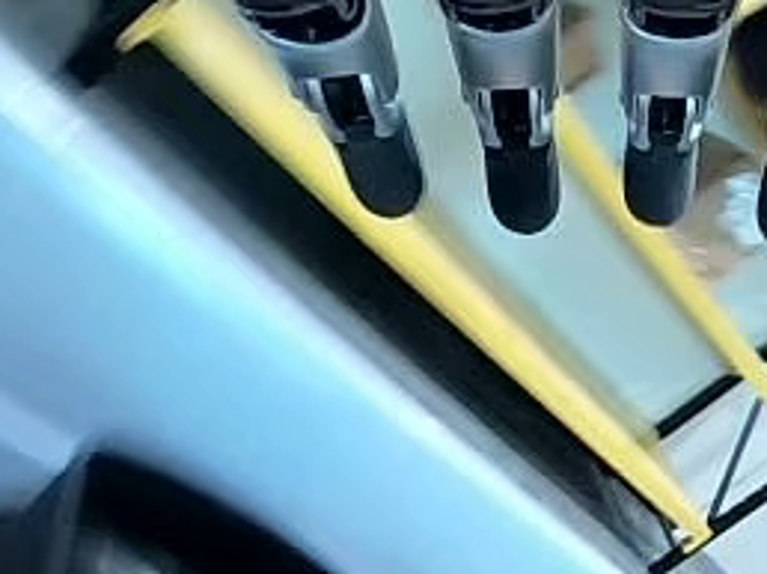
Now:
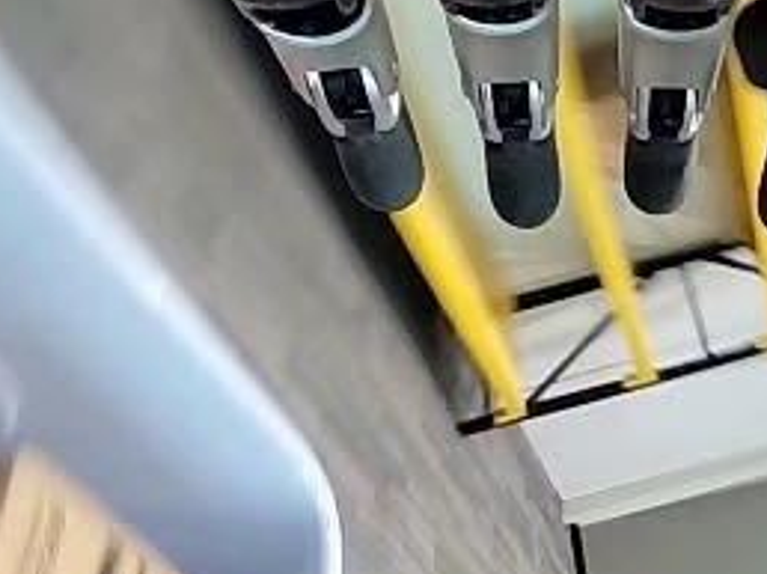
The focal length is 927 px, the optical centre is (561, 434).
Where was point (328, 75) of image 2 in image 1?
on the gripper
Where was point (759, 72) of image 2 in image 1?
on the gripper
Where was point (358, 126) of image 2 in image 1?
on the gripper
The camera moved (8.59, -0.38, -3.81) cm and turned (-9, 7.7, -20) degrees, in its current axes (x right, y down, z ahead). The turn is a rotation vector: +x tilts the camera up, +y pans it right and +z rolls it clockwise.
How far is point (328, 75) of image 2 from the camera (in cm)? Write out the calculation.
Match in image 1: it moves with the camera, so can't triangulate
Estimated depth ≈ 14.3 cm
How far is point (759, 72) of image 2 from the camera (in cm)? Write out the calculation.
Match in image 1: it moves with the camera, so can't triangulate
Estimated depth ≈ 6.4 cm
